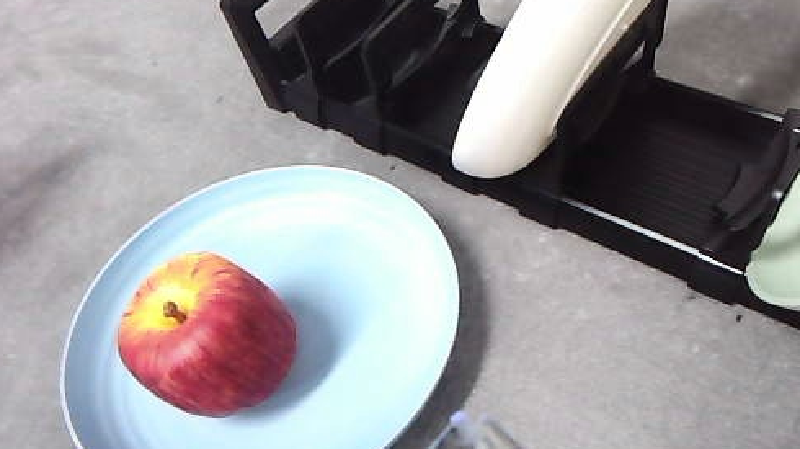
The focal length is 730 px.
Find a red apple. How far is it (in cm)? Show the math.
Pixel: (208, 332)
Opposite edges: (136, 289), (280, 385)
Apparent size = √((280 − 136)² + (385 − 289)²) = 173 px
Actual size ≈ 7.6 cm
Depth = focal length × actual size / apparent size = 730 × 7.6 / 173 = 32.1 cm
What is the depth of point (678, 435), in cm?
33.0
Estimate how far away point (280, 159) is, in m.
0.459
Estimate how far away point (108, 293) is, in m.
0.388
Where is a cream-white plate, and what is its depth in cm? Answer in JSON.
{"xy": [575, 25], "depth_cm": 26.6}
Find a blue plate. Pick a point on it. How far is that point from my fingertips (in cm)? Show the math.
Where the fingertips would meet: at (472, 441), depth ≈ 13.4 cm
Blue plate: at (348, 286), depth ≈ 39.2 cm
Forward = object depth − fingertip depth = 39.2 − 13.4 = 25.8 cm
Right of the fingertips ≈ -6.6 cm
Down from the fingertips ≈ -3.3 cm
Total distance = √(forward² + right² + down²) = √(25.8² + (-6.6)² + (-3.3)²) = 26.8 cm
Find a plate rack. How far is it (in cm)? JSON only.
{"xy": [657, 173], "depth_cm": 40.9}
